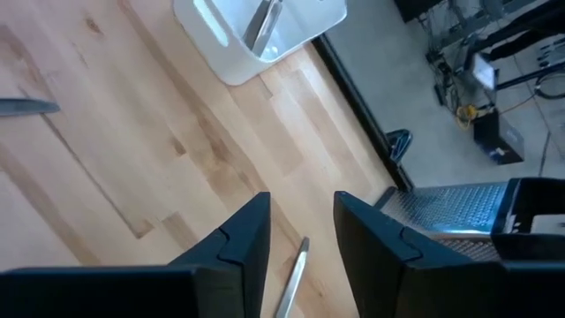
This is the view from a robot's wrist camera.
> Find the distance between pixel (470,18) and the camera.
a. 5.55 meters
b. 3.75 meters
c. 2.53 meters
c.
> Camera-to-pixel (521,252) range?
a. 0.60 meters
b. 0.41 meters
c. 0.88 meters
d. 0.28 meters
d.
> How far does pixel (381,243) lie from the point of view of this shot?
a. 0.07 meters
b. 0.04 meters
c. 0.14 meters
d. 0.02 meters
a.
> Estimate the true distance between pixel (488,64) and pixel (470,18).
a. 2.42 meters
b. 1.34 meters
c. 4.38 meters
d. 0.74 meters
d.
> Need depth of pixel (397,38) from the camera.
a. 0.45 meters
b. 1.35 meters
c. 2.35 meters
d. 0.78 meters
c.
